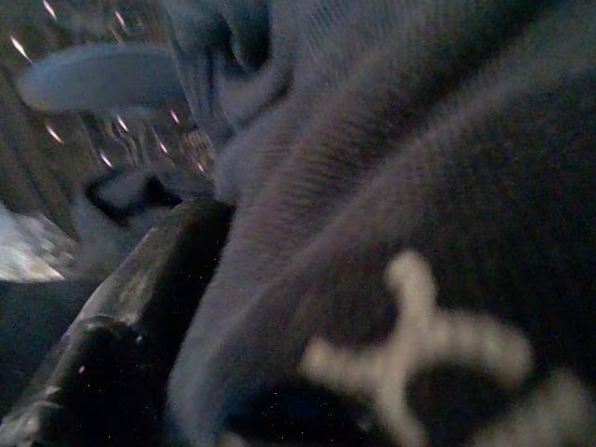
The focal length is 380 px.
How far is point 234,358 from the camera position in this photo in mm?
53

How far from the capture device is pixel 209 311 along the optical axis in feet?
0.195

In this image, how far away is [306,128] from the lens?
0.060 m

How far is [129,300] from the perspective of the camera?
2.19 inches

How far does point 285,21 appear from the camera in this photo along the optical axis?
0.216ft

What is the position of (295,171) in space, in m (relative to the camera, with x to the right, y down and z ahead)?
(0.000, -0.007, 0.058)

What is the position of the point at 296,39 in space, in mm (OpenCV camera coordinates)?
(0, -31, 64)

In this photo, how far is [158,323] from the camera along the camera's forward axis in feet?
0.185

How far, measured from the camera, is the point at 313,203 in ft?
0.187

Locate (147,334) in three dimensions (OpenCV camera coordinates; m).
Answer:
(-0.022, 0.017, 0.055)

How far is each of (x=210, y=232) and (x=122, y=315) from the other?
2.4 centimetres

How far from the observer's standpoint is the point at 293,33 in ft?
0.212

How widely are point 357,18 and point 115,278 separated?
55mm

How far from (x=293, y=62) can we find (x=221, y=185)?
0.032m

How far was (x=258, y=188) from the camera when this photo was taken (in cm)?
6.5

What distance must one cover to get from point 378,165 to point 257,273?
0.080 feet
